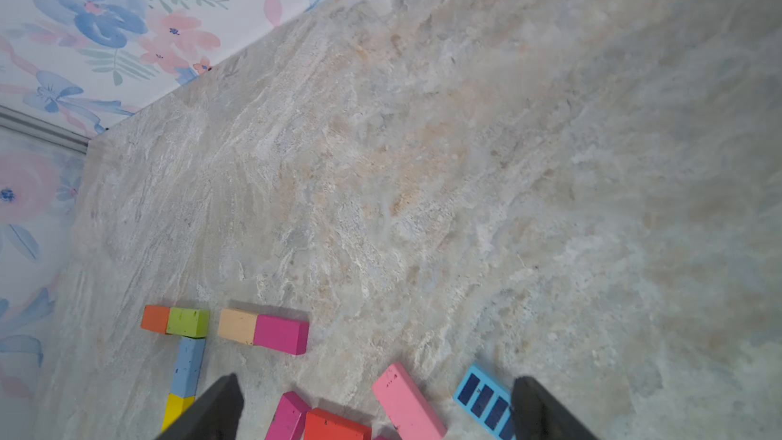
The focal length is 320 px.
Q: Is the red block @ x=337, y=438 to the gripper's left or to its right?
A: left
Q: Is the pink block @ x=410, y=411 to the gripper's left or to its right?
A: right
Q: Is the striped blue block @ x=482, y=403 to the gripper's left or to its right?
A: right
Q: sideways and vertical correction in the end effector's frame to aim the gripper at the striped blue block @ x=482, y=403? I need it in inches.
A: right by 2.9 inches, down by 5.2 inches
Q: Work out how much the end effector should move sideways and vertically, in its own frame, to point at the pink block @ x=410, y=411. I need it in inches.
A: right by 0.8 inches, down by 6.2 inches
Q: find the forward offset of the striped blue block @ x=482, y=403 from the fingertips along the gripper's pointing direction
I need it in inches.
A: approx. 3.5 inches
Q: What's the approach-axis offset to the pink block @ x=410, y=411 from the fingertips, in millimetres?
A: approx. 99 millimetres
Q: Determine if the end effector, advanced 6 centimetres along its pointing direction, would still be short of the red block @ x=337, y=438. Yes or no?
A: yes
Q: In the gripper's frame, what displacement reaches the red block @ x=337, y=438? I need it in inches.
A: left by 1.5 inches, down by 7.8 inches, forward by 4.0 inches
